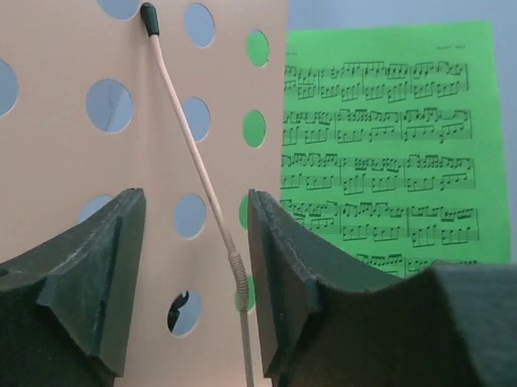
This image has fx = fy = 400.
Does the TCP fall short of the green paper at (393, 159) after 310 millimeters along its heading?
no
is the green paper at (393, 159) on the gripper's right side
yes
